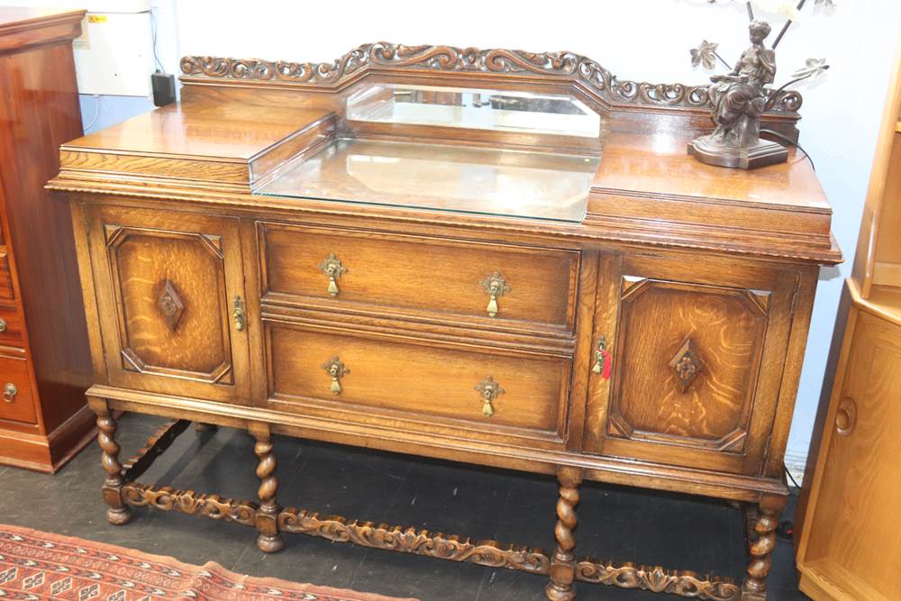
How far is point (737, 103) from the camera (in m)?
1.99
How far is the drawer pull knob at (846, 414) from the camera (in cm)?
210.9
